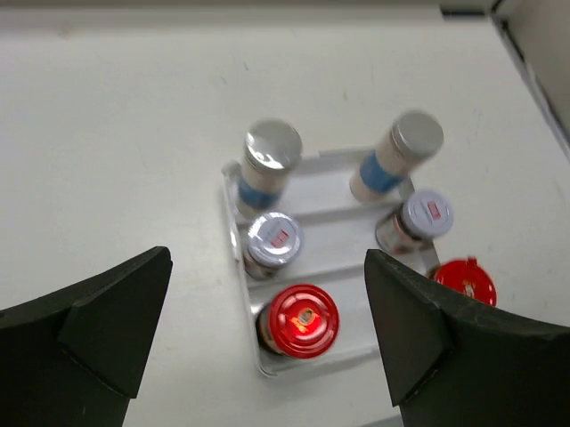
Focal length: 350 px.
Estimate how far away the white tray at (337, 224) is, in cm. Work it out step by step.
True size: about 28.7 cm
Opposite edges: (315, 156), (336, 369)
Size in pixels = sqrt((336 - 315)^2 + (369 - 156)^2) = 214 px
Depth = focal length * true size / size in pixels = 350 * 28.7 / 214 = 46.9 cm
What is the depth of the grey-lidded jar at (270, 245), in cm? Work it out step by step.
True size: about 5.6 cm
Opposite edges: (251, 226), (288, 263)
Size in pixels = sqrt((288 - 251)^2 + (263 - 226)^2) = 52 px
Depth = focal length * true size / size in pixels = 350 * 5.6 / 52 = 37.7 cm
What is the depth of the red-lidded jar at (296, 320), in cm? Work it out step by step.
True size: about 6.2 cm
Opposite edges: (274, 298), (326, 350)
Size in pixels = sqrt((326 - 274)^2 + (350 - 298)^2) = 74 px
Depth = focal length * true size / size in pixels = 350 * 6.2 / 74 = 29.3 cm
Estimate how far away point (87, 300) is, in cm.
8.9
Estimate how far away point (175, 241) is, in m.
0.461
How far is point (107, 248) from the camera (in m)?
0.444
